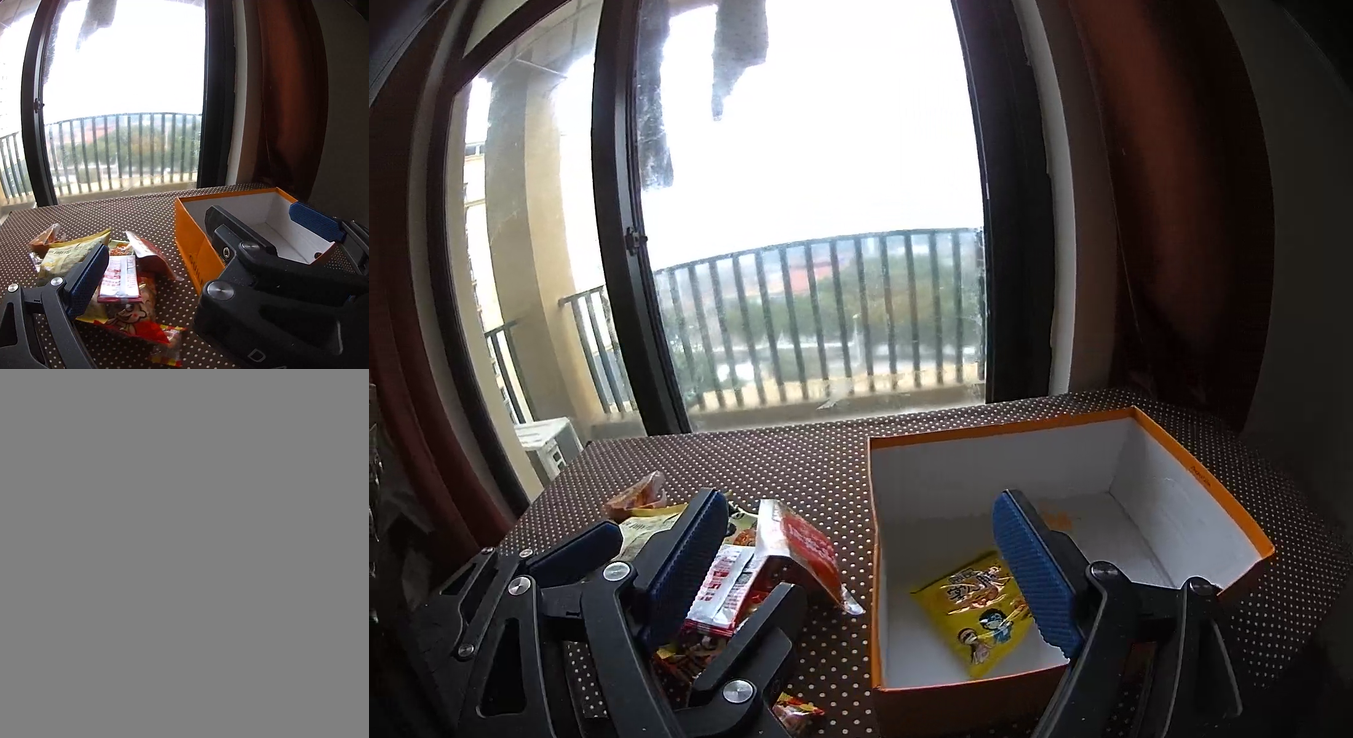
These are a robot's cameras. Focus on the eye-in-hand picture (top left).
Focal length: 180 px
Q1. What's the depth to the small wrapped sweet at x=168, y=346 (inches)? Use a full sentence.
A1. The range from the camera to the small wrapped sweet at x=168, y=346 is 5.8 in.

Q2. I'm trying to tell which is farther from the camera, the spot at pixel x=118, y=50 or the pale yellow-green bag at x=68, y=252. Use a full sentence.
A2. Between the spot at pixel x=118, y=50 and the pale yellow-green bag at x=68, y=252, the object deeper in the scene is the spot at pixel x=118, y=50.

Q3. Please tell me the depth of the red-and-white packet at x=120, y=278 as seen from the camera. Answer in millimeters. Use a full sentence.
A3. From the viewpoint of this photo, the red-and-white packet at x=120, y=278 is 208 mm away.

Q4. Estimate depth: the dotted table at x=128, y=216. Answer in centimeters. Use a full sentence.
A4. The distance between the lens and the dotted table at x=128, y=216 is 45.3 cm.

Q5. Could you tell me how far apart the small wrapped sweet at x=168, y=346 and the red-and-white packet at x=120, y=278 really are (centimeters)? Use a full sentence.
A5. In the real scene, the small wrapped sweet at x=168, y=346 and the red-and-white packet at x=120, y=278 are separated by 11.7 cm, point to point.

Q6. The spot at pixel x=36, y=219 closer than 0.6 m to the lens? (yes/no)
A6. Yes.

